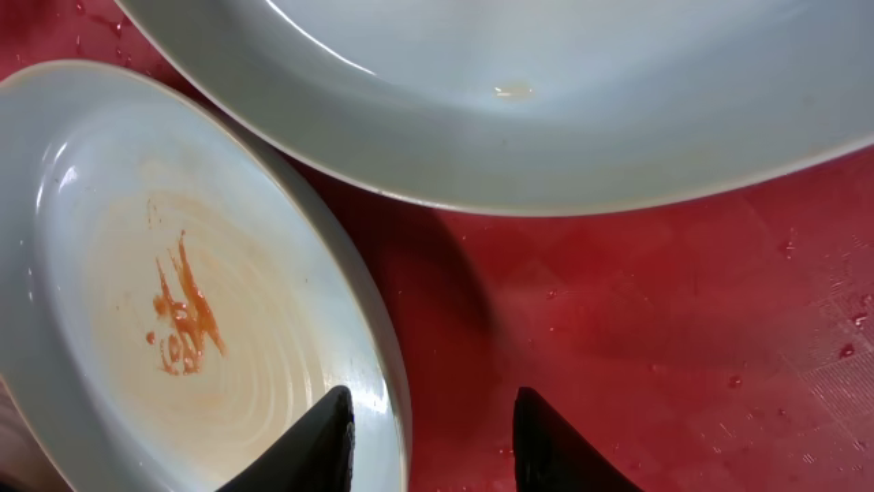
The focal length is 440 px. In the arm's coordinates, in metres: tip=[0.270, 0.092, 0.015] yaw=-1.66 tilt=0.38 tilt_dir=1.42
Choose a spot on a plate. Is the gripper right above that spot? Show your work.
Plate: at (193, 308)
Where the gripper would land: (468, 341)
Offset right in the picture ≈ -0.091 m
Offset up in the picture ≈ -0.007 m (as if seen from straight overhead; perspective puts the point's pixel above the landing spot)
Picture right, in the arm's axes = (cos(yaw), sin(yaw)) = (cos(-1.66), sin(-1.66)) = (-0.089, -0.996)
Picture up, in the arm's axes = (-sin(yaw), cos(yaw)) = (0.996, -0.089)
Move = offset right × picture right + offset up × picture up = -0.091 × (-0.089, -0.996) + (-0.007) × (0.996, -0.089) = (0.001, 0.091) m
Target = tip + move = (0.270, 0.092) + (0.001, 0.091) = (0.271, 0.183) m
Distance to move = √(0.001² + 0.091²) = 0.091 m
Lined up (within 0.02 m)? 0.091 ≥ 0.02, so no
